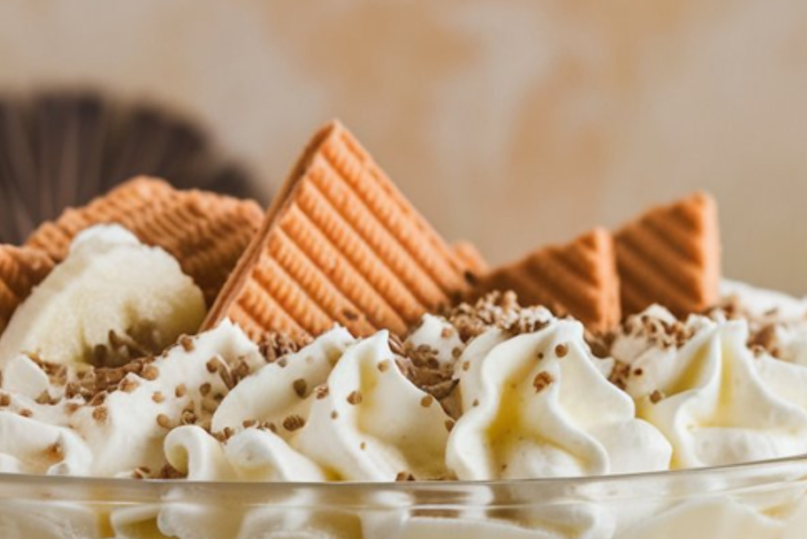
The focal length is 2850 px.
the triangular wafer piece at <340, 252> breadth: 37mm
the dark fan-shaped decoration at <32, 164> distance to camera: 723mm
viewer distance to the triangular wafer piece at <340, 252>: 435mm
